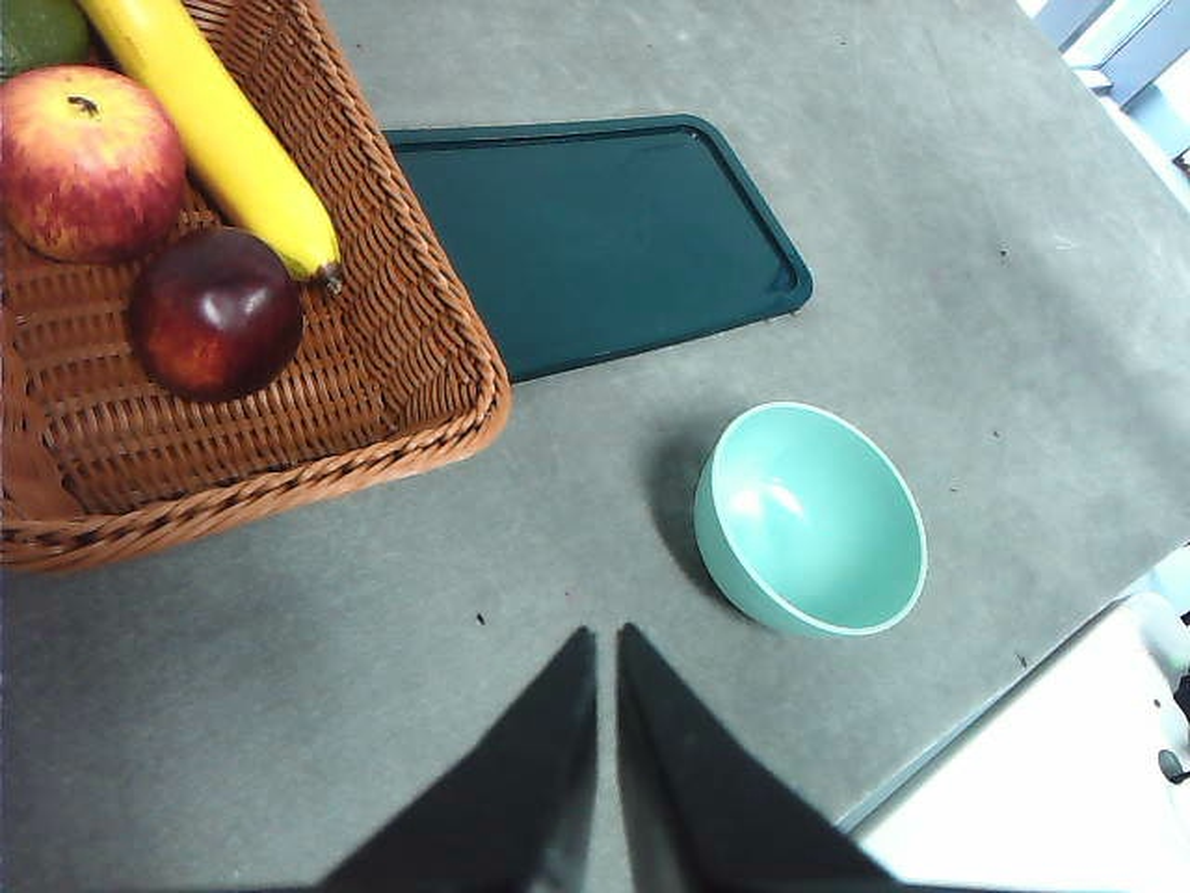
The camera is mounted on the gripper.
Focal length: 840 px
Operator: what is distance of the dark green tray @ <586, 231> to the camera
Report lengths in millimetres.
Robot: about 502 mm
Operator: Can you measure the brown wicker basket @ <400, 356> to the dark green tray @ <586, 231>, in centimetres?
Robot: about 17.1 cm
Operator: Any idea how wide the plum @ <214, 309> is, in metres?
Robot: about 0.066 m
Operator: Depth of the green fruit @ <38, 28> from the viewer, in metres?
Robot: about 0.340 m
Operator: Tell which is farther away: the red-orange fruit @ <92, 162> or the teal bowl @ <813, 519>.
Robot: the teal bowl
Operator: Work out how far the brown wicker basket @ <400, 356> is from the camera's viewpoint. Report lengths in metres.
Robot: about 0.380 m
